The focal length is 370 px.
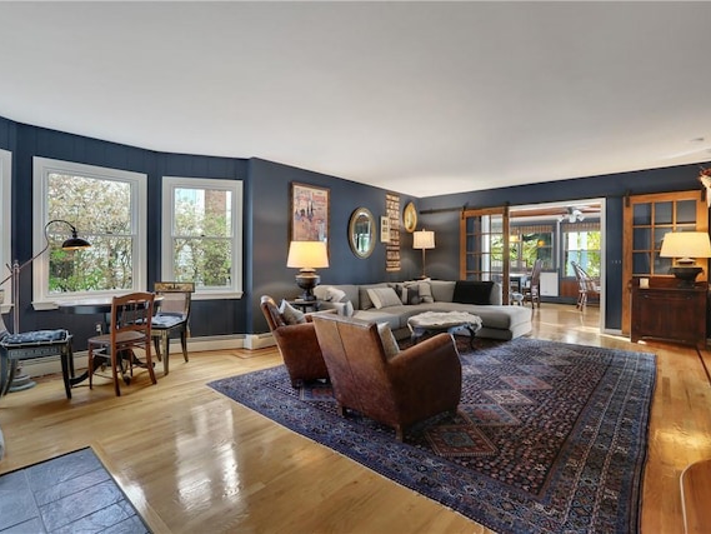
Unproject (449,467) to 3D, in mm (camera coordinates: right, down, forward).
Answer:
(508, 1086, 2042)

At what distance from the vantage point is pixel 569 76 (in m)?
2.57

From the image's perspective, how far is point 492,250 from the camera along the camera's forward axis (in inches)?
271

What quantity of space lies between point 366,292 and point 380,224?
1659 mm

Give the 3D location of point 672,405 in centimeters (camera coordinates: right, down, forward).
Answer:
(245, 107, 291)

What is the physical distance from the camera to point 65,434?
2.43m

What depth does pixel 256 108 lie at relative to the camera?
313 cm

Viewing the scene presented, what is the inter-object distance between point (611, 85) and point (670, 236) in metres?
2.85

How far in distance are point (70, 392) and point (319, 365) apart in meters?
2.05

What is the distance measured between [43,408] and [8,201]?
192cm

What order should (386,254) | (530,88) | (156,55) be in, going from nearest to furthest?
1. (156,55)
2. (530,88)
3. (386,254)

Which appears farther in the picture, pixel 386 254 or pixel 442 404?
pixel 386 254

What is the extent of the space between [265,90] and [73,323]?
312 cm

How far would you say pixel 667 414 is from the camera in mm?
2751

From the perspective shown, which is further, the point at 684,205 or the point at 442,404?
the point at 684,205

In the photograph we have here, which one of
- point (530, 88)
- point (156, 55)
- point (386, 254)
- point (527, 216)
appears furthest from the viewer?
point (527, 216)

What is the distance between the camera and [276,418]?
2.68 m

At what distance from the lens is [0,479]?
1946 mm

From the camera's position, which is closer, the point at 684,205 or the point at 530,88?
the point at 530,88

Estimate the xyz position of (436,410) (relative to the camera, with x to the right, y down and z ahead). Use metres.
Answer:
(0.54, 0.95, 2.48)

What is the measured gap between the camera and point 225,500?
5.82 feet

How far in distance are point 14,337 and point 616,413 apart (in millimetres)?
4637

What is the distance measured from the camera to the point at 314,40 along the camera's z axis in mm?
2135
